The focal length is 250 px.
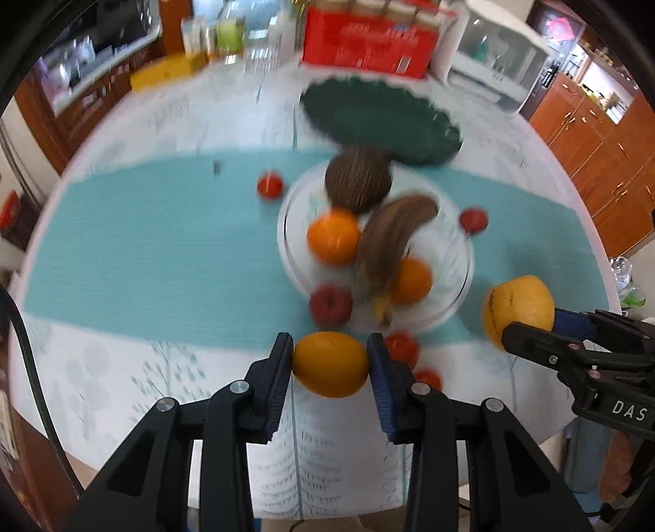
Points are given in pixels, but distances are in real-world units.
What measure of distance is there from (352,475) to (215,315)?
0.540ft

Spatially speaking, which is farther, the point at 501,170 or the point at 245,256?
the point at 501,170

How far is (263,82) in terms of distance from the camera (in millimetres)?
348

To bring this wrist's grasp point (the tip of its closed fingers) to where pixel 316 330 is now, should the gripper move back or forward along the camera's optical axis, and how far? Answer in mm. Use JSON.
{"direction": "forward", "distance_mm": 59}

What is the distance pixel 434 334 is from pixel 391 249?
8.8 cm

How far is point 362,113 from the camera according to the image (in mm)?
308

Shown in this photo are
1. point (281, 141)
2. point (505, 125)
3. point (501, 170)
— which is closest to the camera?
point (281, 141)

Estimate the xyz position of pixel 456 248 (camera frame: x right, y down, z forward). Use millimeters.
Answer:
(136, -30, 236)

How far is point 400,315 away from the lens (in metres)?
0.20

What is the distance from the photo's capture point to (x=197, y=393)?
0.16 m

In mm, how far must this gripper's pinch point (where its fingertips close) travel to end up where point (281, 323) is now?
67

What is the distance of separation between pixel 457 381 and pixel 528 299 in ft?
0.34

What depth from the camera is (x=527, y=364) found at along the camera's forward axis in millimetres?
191

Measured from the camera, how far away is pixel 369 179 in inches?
7.79

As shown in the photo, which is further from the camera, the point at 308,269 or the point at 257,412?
the point at 308,269

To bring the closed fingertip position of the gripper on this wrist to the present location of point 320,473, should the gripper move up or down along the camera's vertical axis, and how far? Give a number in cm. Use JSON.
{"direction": "down", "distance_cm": 11.0}

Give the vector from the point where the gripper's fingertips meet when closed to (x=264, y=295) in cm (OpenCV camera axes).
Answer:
(-4.9, -2.0, 6.5)

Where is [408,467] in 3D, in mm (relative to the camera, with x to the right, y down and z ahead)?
(65, 150, 150)

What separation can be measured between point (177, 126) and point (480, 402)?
507 millimetres

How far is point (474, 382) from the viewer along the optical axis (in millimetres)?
182

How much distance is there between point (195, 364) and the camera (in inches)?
6.59

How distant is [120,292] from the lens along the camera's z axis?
179mm

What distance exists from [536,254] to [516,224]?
0.05m

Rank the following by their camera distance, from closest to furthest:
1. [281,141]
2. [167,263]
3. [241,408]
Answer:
1. [241,408]
2. [167,263]
3. [281,141]

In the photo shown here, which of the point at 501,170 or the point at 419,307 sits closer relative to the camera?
the point at 419,307

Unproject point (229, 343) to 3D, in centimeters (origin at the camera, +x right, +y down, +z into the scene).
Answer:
(-7.3, 5.1, 17.7)

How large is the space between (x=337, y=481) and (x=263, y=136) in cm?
36.7
